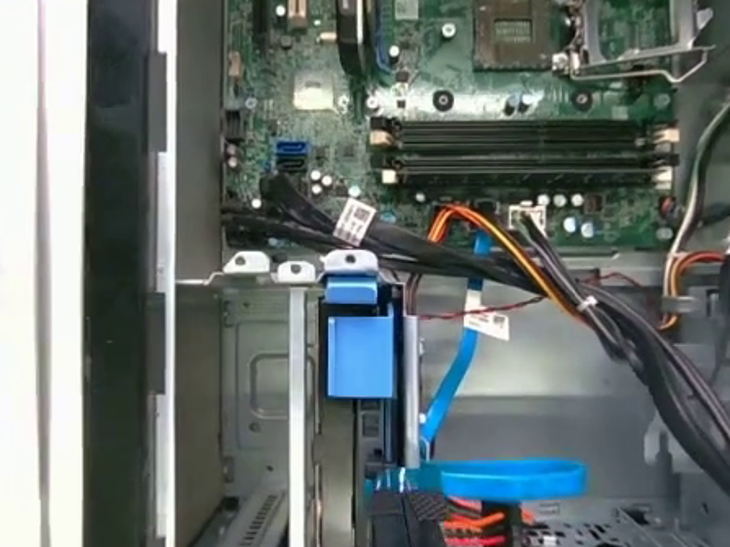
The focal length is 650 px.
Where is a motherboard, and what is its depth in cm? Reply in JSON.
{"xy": [436, 44], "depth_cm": 35.3}
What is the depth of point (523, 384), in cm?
36.4
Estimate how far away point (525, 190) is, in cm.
34.2
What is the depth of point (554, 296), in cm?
29.4
